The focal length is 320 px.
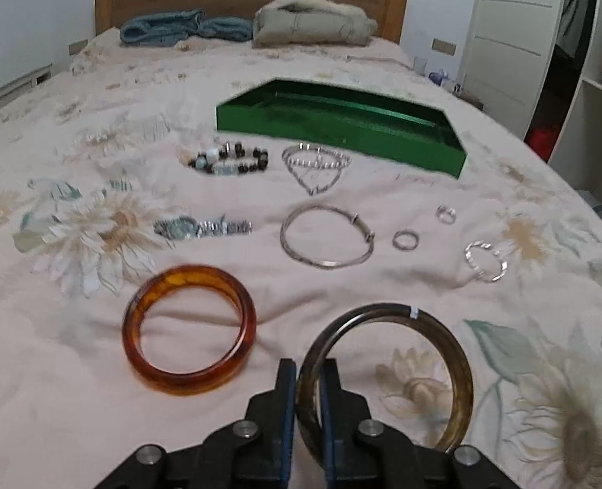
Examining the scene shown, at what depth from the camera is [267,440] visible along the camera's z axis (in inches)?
2.80

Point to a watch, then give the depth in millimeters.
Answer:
(203, 227), 224 millimeters

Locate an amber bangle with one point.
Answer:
[190, 329]

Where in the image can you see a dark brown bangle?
(441, 344)

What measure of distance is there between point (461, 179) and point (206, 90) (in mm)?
474

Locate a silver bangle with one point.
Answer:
[327, 237]

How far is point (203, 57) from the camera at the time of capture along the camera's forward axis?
997 mm

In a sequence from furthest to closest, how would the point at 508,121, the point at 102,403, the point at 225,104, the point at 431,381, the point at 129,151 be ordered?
the point at 508,121 > the point at 225,104 > the point at 129,151 > the point at 431,381 > the point at 102,403

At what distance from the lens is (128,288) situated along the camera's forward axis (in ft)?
0.568

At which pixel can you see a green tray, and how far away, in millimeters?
(364,137), 332 millimeters

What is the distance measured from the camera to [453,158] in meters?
0.315

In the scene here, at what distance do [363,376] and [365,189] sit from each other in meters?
0.180

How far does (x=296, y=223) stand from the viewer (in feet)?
0.785

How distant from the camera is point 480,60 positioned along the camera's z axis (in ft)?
4.825

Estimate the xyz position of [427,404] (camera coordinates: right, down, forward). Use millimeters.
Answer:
(65, 80, 135)

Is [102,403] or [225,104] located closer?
[102,403]

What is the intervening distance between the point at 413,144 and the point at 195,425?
1.074 feet

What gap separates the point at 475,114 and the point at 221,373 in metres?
0.813

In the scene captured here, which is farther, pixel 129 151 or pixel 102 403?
pixel 129 151

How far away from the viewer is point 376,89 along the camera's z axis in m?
0.664

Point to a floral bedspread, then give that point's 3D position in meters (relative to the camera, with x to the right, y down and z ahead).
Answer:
(57, 400), at (-0.132, 0.077, 0.114)

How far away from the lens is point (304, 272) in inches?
7.88

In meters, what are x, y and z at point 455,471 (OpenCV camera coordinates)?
(0.037, 0.052, 0.053)
